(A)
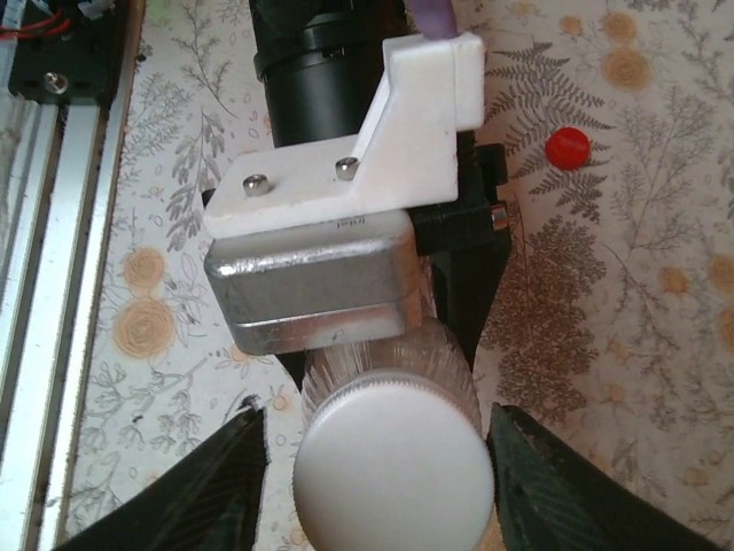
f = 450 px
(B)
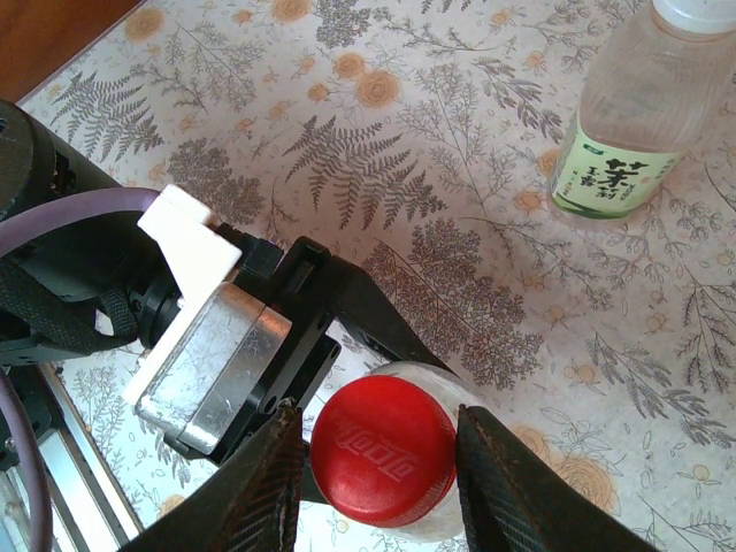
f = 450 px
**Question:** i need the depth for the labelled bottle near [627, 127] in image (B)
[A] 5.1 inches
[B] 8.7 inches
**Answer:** [B]

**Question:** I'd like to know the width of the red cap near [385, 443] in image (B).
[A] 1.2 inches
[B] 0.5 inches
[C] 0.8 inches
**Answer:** [A]

